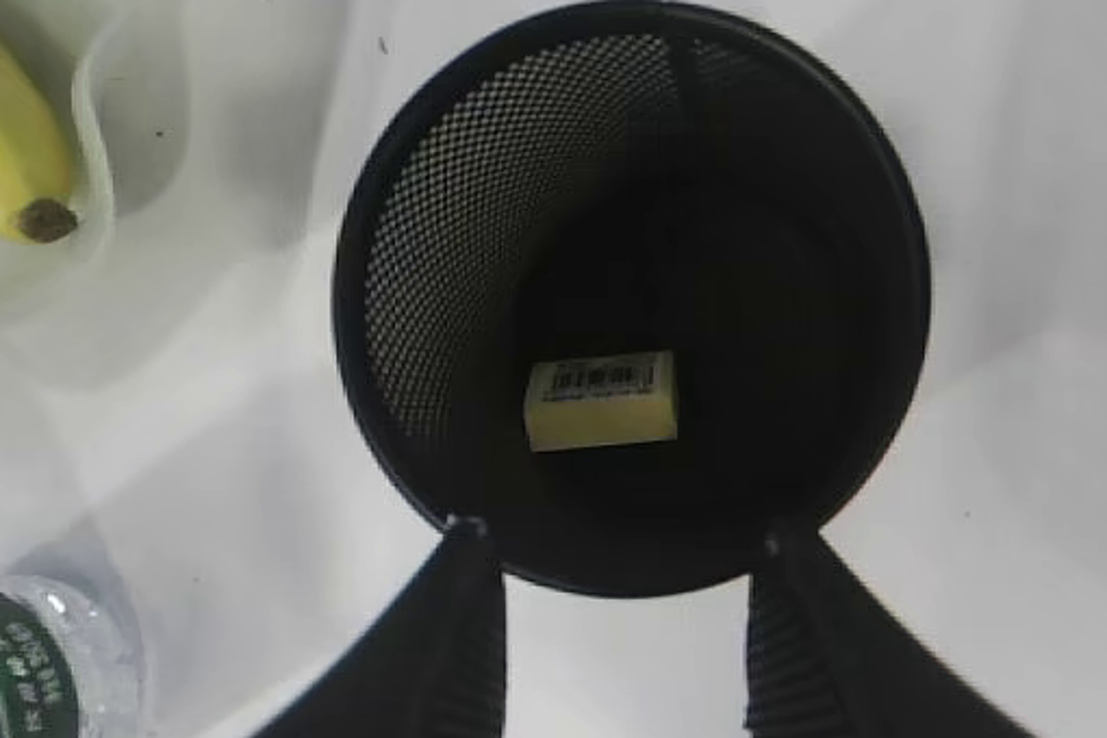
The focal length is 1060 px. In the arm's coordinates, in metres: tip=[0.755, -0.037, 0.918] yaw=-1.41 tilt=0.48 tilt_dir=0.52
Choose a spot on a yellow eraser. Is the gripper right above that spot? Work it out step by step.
Yellow eraser: at (604, 400)
Spot straight below the gripper: (705, 447)
Error right in the image ≈ -0.019 m
Error up in the image ≈ 0.012 m
Image right, in the arm's axes = (cos(yaw), sin(yaw)) = (cos(-1.41), sin(-1.41)) = (0.160, -0.987)
Image up, in the arm's axes = (-sin(yaw), cos(yaw)) = (0.987, 0.160)
Move = error right × image right + error up × image up = -0.019 × (0.160, -0.987) + 0.012 × (0.987, 0.160) = (0.009, 0.021) m
Goal = tip + move = (0.755, -0.037) + (0.009, 0.021) = (0.764, -0.016) m
Length of the move = √(0.009² + 0.021²) = 0.023 m
Lined up (within 0.02 m)? 0.023 ≥ 0.02, so no
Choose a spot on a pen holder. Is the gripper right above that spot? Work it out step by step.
Pen holder: at (400, 205)
Spot straight below the gripper: (705, 447)
Error right in the image ≈ -0.038 m
Error up in the image ≈ 0.045 m
Image right, in the arm's axes = (cos(yaw), sin(yaw)) = (cos(-1.41), sin(-1.41)) = (0.160, -0.987)
Image up, in the arm's axes = (-sin(yaw), cos(yaw)) = (0.987, 0.160)
Move = error right × image right + error up × image up = -0.038 × (0.160, -0.987) + 0.045 × (0.987, 0.160) = (0.038, 0.045) m
Goal = tip + move = (0.755, -0.037) + (0.038, 0.045) = (0.793, 0.008) m
Length of the move = √(0.038² + 0.045²) = 0.059 m
Lined up (within 0.02 m)? 0.059 ≥ 0.02, so no
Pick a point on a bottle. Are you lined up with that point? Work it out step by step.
Bottle: at (7, 717)
Spot straight below the gripper: (705, 447)
Error right in the image ≈ -0.135 m
Error up in the image ≈ -0.049 m
Image right, in the arm's axes = (cos(yaw), sin(yaw)) = (cos(-1.41), sin(-1.41)) = (0.160, -0.987)
Image up, in the arm's axes = (-sin(yaw), cos(yaw)) = (0.987, 0.160)
Move = error right × image right + error up × image up = -0.135 × (0.160, -0.987) + (-0.049) × (0.987, 0.160) = (-0.070, 0.125) m
Goal = tip + move = (0.755, -0.037) + (-0.070, 0.125) = (0.685, 0.088) m
Length of the move = √((-0.070)² + 0.125²) = 0.143 m
Lined up (within 0.02 m)? 0.143 ≥ 0.02, so no
